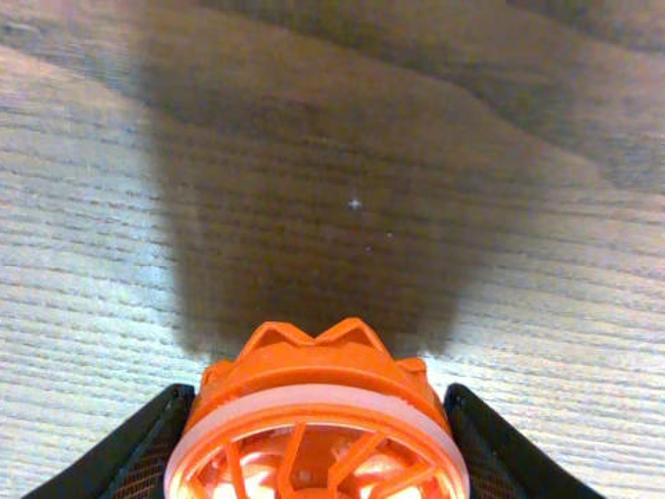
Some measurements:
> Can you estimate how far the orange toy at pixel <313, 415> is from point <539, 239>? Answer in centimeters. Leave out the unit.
6.1
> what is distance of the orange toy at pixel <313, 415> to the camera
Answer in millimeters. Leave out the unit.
71
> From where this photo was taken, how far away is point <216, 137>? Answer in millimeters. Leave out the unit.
85
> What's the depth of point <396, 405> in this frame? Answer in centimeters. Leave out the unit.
7.4
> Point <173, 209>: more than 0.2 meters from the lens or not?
No
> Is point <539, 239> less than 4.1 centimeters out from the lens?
No
